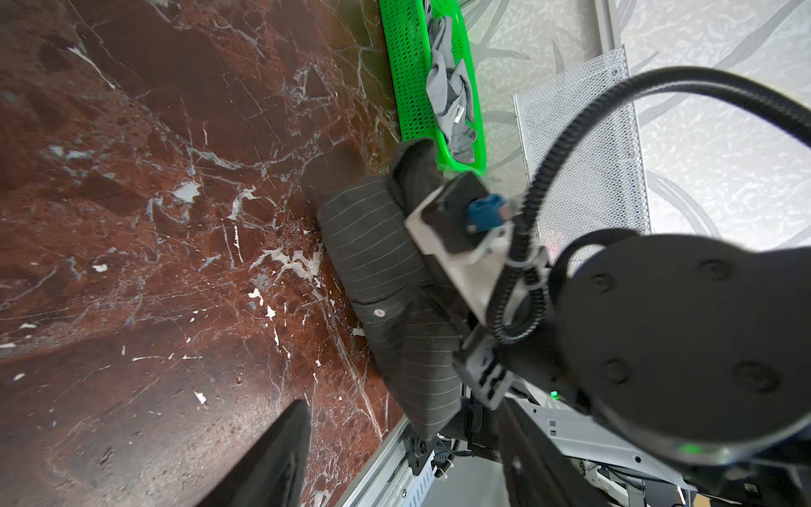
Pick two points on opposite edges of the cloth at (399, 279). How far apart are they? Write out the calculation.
Real size ≈ 26.9 cm
Edge pixels: (375, 176), (436, 432)
Size in pixels = √((436 - 375)² + (432 - 176)²) = 263 px
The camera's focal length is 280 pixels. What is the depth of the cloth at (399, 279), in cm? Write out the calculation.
Depth = focal length × real size / size in pixels = 280 × 26.9 / 263 = 28.6 cm
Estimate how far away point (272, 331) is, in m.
0.287
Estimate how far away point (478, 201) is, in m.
0.158
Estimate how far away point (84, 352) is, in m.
0.180
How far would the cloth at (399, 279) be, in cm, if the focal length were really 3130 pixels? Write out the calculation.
Depth = focal length × real size / size in pixels = 3130 × 26.9 / 263 = 320.1 cm
